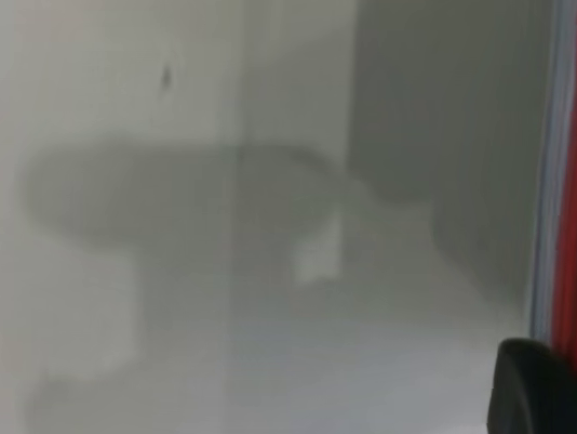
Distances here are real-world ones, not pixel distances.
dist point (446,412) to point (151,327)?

10 cm

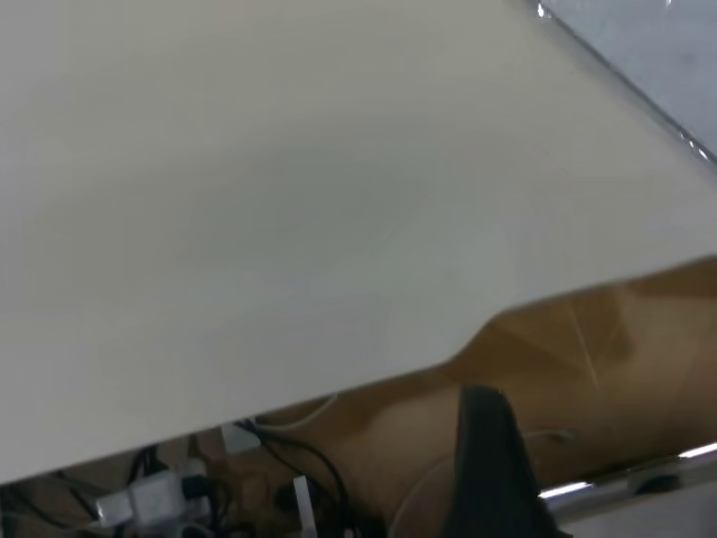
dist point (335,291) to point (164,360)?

12 cm

